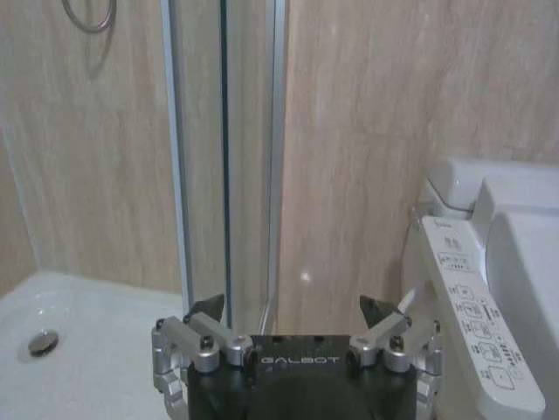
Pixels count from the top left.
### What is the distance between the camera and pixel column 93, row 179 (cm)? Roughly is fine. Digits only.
85

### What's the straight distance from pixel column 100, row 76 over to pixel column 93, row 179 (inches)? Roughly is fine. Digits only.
9

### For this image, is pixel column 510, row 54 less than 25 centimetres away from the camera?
no

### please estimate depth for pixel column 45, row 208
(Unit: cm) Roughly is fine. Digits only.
88

